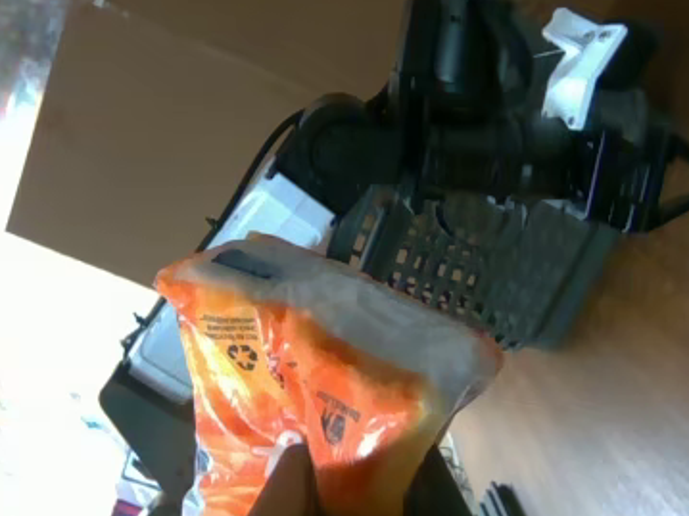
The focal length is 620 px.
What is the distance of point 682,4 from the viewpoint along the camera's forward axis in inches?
29.31

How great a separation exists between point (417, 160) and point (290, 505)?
0.346 metres

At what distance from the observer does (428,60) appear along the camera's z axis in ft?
1.270

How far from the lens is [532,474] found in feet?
2.328

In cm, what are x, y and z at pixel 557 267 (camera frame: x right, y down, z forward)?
(25.3, 1.1, 73.6)

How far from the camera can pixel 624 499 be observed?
561 mm

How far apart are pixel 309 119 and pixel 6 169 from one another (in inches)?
119.78

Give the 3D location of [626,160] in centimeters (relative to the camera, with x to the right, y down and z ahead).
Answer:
(17.7, -6.1, 38.6)

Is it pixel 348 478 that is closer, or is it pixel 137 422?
pixel 348 478

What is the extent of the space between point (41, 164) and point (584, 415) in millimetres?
883

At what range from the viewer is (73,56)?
3.156ft

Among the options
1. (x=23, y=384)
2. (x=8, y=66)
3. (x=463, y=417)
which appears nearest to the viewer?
(x=463, y=417)

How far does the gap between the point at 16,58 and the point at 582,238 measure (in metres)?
2.898

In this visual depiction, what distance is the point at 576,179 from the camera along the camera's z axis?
1.337ft

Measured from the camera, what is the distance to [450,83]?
0.386 m

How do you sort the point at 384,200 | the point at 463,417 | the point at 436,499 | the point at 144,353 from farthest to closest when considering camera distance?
the point at 463,417, the point at 384,200, the point at 144,353, the point at 436,499

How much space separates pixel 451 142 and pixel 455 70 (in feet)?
0.150

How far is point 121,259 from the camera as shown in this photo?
1.046 meters

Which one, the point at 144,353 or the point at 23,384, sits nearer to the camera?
the point at 144,353

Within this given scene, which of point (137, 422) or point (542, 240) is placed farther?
point (542, 240)

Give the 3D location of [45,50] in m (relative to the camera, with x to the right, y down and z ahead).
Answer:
(-1.373, -0.952, 2.846)

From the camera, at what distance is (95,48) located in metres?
0.958

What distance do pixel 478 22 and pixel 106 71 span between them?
0.758 metres
